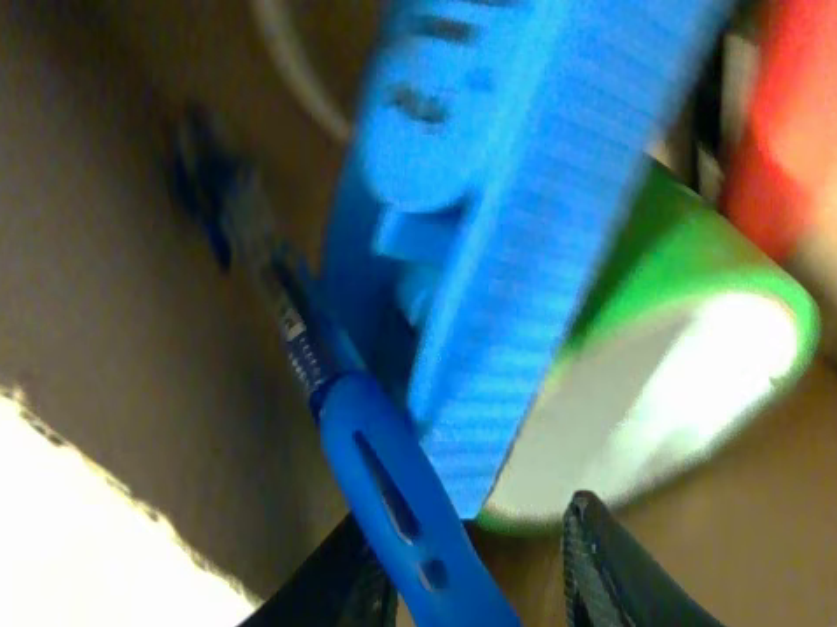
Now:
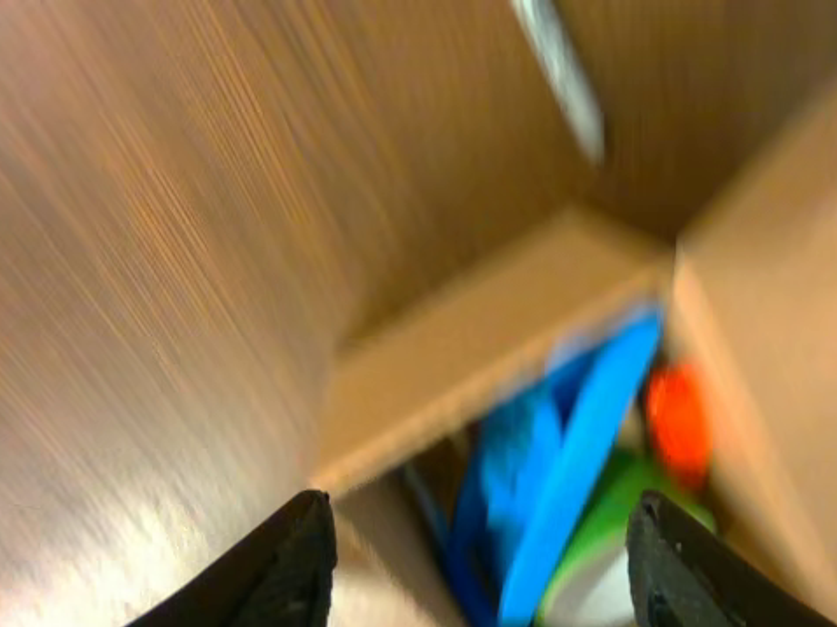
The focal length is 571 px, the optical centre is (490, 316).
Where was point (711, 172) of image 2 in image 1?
out of view
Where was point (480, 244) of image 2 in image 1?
out of view
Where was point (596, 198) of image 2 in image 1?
out of view
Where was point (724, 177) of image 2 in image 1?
out of view
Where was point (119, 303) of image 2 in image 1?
out of view
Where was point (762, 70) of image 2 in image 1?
out of view
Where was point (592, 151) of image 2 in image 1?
out of view
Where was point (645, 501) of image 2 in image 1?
on the gripper
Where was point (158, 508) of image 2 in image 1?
out of view
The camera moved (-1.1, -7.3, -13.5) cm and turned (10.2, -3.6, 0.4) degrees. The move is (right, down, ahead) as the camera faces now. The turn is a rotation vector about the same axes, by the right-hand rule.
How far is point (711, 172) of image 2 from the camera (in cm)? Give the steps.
Match in image 1: out of view, so can't triangulate
Depth ≈ 27.2 cm
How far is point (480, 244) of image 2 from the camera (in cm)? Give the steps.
Match in image 1: out of view, so can't triangulate
Depth ≈ 26.4 cm
